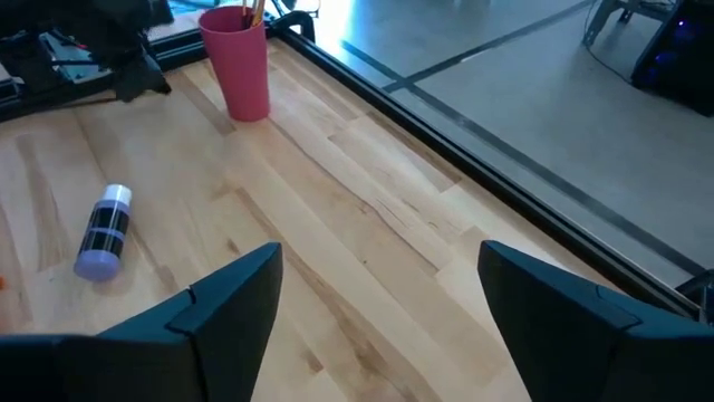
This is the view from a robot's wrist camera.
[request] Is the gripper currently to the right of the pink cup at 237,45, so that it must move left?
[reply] Yes
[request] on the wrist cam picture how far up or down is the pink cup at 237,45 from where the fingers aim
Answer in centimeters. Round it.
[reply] up 7
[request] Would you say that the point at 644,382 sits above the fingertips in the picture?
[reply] No
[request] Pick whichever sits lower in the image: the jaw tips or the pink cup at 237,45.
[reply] The jaw tips
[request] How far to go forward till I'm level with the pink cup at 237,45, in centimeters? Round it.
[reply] 35
